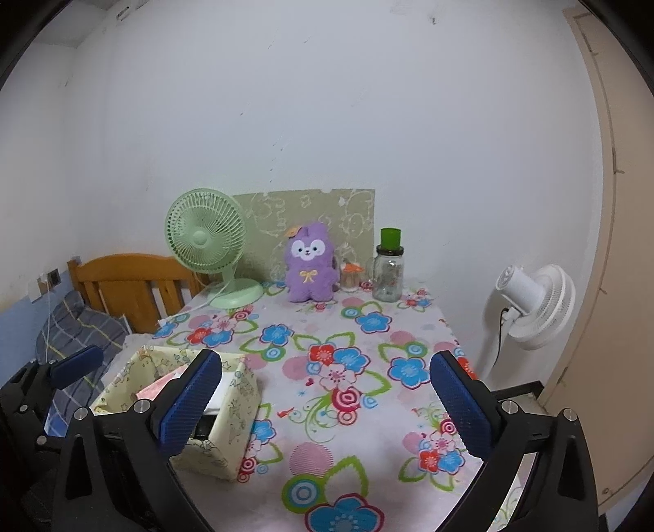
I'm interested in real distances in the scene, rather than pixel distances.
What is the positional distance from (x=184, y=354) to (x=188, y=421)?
30.7cm

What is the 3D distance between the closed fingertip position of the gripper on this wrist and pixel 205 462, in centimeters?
22.6

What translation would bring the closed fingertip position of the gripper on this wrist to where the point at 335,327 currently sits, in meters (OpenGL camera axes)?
(0.022, -0.069, -0.426)

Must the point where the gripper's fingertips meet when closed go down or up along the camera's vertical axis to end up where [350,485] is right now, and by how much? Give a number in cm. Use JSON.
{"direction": "down", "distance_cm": 20.9}

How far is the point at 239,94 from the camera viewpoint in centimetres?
58.1

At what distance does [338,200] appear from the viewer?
70.4 cm

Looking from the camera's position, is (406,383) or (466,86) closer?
(406,383)

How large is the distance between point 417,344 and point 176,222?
0.61 metres

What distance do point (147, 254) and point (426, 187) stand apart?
99.6 cm

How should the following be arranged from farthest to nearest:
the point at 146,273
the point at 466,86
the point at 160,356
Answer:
the point at 146,273 > the point at 466,86 > the point at 160,356

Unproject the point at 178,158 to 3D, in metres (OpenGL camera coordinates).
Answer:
(-0.486, 0.404, -0.664)

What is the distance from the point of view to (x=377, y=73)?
1.760ft

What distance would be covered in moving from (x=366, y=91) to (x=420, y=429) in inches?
31.42

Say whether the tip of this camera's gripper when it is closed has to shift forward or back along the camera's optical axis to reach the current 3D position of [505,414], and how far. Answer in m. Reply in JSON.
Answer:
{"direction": "back", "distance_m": 0.072}

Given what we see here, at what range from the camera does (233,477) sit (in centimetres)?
21.8

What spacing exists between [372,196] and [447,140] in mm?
299

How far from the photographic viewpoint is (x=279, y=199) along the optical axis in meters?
0.71

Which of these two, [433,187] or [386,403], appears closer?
[386,403]

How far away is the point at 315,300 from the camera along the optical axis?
67.3 centimetres

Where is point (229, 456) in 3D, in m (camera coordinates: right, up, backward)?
(-0.108, -0.200, -0.219)

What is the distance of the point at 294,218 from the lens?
73.3 cm

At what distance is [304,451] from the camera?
0.908 ft

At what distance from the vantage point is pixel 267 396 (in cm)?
37.1

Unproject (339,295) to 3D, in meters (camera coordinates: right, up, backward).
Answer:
(0.040, -0.043, -0.697)

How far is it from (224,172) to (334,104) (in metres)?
0.39

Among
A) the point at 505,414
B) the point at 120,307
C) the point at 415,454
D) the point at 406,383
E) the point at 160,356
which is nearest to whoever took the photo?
the point at 505,414

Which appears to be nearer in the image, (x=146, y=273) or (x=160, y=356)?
(x=160, y=356)
